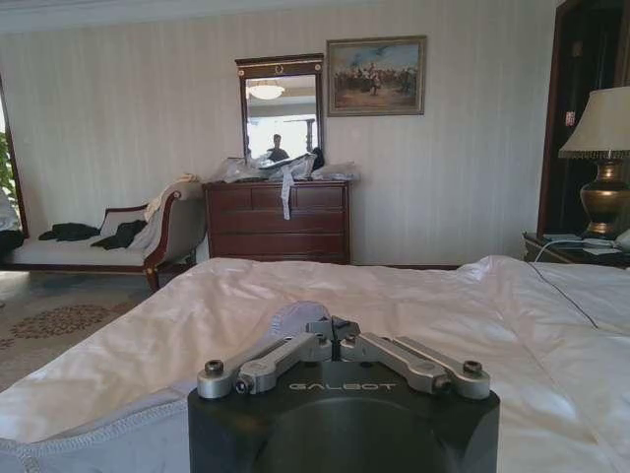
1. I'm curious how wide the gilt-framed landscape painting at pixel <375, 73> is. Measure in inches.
31.0 in
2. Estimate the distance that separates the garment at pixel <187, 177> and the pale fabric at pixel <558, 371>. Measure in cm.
281.0 cm
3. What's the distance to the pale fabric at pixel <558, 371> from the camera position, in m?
0.710 m
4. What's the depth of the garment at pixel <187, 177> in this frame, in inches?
118.9 in
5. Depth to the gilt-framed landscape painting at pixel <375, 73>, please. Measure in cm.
320.3 cm
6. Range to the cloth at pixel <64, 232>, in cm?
363.3 cm
